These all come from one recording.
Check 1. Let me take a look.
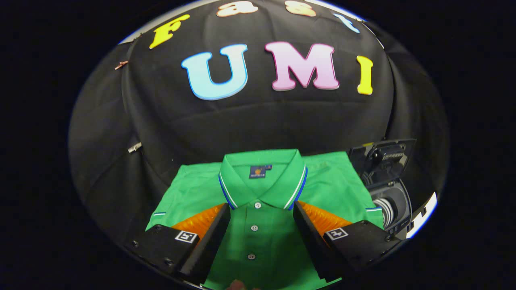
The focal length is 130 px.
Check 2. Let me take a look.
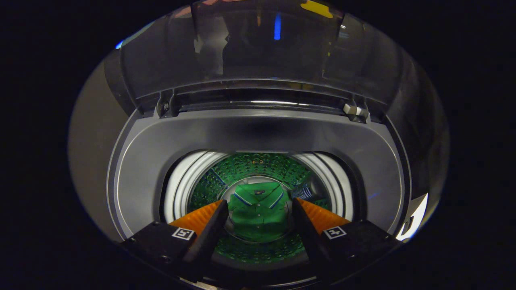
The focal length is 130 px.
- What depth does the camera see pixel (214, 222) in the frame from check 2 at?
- 9.6 centimeters
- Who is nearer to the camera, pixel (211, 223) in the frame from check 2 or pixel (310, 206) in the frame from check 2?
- Pixel (211, 223) in the frame from check 2
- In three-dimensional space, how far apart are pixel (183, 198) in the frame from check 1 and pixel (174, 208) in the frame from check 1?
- 3.0 centimeters
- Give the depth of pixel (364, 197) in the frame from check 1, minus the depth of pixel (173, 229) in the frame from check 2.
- 7.9 centimeters
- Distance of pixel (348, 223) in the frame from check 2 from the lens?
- 6.8 centimeters
